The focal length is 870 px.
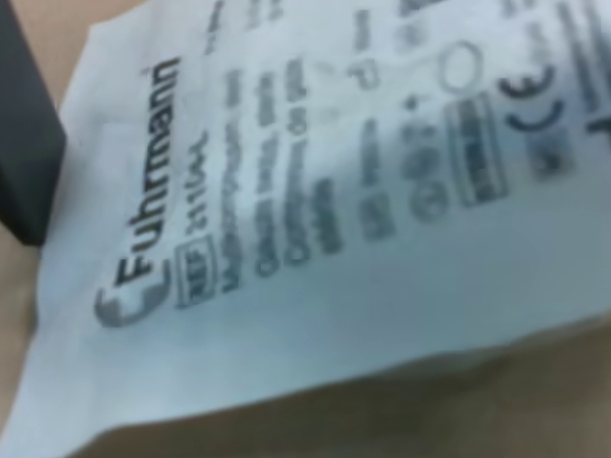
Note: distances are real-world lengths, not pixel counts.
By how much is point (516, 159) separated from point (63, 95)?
0.251 ft

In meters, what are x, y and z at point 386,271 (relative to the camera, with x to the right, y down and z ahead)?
(0.009, 0.005, 0.098)

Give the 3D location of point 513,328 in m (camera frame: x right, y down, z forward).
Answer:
(0.023, 0.011, 0.095)

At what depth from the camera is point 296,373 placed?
0.100 meters

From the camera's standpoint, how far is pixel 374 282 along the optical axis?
0.322 ft

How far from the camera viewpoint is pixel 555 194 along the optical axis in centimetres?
9.3

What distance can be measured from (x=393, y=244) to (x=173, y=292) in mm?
28

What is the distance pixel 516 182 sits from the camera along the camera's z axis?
0.094 meters

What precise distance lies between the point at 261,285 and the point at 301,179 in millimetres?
13

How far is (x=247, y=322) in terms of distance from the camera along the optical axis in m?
0.102

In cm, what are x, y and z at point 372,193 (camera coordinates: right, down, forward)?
(0.8, -0.4, 9.9)

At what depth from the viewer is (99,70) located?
139 mm

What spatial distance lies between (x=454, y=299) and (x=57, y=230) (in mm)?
57

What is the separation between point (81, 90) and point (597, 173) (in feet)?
0.267

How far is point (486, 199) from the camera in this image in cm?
9.5

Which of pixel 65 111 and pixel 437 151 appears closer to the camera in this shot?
pixel 437 151

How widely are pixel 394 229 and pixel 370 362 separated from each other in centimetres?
1.5

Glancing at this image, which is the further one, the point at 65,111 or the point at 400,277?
the point at 65,111

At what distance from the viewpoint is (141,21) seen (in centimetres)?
14.2

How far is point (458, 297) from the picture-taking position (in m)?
0.096

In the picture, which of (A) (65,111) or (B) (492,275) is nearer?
(B) (492,275)
